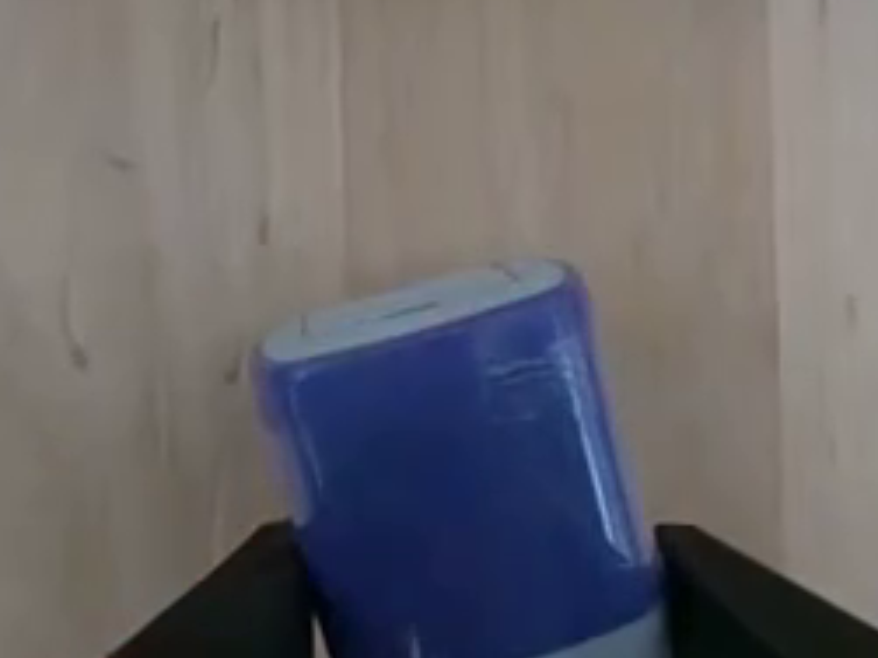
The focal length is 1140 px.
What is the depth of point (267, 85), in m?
0.120
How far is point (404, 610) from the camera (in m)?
0.088
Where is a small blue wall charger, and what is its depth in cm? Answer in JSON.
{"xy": [459, 495], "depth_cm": 8.7}
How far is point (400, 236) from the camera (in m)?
0.120
